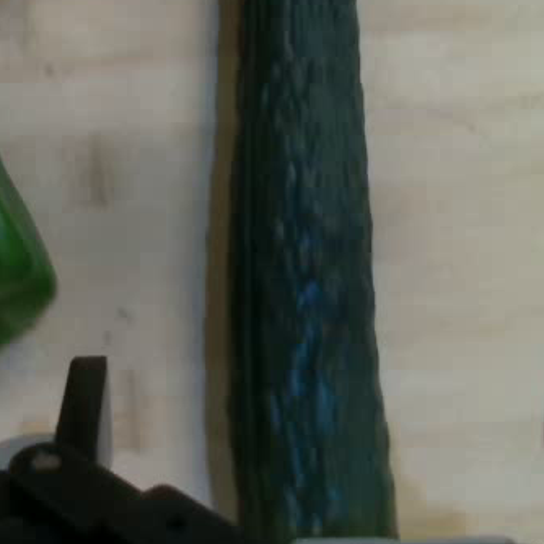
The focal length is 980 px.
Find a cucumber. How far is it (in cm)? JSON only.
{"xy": [308, 417], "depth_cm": 23.2}
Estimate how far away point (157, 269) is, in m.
0.281
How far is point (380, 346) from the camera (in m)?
0.277
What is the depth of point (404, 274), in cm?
28.3
